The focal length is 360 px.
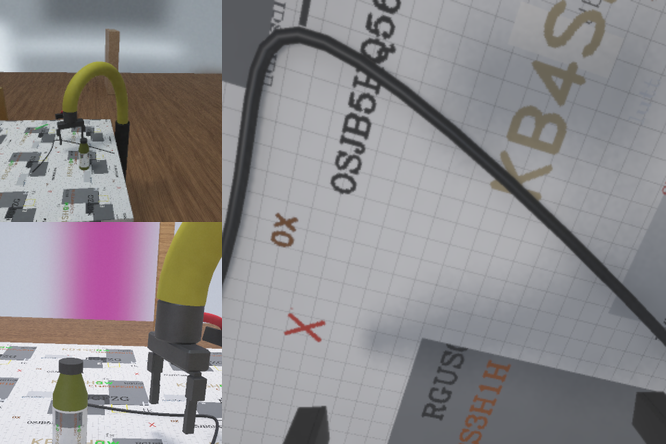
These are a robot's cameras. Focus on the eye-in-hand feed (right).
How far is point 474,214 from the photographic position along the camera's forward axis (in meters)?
0.14

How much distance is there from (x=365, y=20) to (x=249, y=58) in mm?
42

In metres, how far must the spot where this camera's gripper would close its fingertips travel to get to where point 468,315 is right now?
0.04

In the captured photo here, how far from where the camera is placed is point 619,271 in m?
0.15

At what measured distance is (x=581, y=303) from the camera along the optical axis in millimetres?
157

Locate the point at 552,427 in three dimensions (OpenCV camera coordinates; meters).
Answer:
(0.052, 0.099, 0.175)

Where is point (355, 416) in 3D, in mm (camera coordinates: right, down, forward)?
(-41, 90, 164)

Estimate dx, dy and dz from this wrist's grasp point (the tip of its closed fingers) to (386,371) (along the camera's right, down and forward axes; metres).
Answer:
(-0.038, 0.005, 0.044)

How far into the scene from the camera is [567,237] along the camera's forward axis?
5.62 inches

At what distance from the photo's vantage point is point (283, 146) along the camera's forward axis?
0.422 ft

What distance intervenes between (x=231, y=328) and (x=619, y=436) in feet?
0.62

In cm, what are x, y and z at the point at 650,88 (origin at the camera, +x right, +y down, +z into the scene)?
(7.6, -4.9, 13.5)

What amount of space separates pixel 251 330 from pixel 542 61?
0.509 ft

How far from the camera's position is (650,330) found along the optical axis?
160mm

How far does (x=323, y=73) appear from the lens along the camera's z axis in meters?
0.12

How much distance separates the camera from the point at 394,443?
6.69 inches

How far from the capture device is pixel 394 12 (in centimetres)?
12.0

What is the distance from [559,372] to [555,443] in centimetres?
4.1

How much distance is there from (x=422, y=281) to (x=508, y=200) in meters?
0.05

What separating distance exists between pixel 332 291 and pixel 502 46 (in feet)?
0.37
